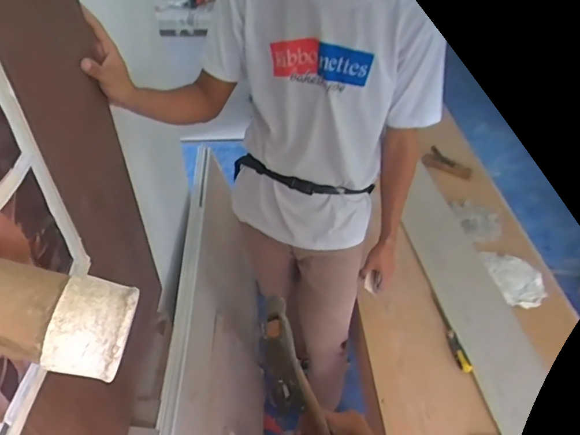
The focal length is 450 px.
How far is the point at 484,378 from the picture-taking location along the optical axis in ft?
3.578

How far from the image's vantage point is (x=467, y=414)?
104.0cm

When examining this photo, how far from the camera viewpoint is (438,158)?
5.565 feet

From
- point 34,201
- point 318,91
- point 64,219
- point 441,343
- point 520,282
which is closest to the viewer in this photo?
point 34,201

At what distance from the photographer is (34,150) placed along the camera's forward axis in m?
0.535

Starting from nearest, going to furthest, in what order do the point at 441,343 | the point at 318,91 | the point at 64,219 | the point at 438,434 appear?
the point at 64,219 → the point at 318,91 → the point at 438,434 → the point at 441,343

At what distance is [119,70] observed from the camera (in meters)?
0.732

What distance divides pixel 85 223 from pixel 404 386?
824 mm

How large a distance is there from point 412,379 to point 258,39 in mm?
864

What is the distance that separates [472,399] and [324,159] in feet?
2.188

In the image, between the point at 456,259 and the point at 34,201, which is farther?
the point at 456,259

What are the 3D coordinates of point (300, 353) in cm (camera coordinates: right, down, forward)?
(4.0, 50.2, 165.7)

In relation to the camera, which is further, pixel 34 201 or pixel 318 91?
pixel 318 91

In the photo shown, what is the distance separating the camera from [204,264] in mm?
1524

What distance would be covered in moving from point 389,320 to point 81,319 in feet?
3.765

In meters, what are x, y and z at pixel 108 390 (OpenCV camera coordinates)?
(-0.340, 0.324, 0.841)

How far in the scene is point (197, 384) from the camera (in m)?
1.427

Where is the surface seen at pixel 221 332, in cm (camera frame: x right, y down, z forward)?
(-23.1, 38.6, 150.8)

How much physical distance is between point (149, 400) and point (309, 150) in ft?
2.203

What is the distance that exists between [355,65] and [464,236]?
892mm

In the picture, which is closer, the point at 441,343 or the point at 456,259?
the point at 441,343

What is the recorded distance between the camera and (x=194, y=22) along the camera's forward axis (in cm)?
246.3

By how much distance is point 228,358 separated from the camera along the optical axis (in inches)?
59.77
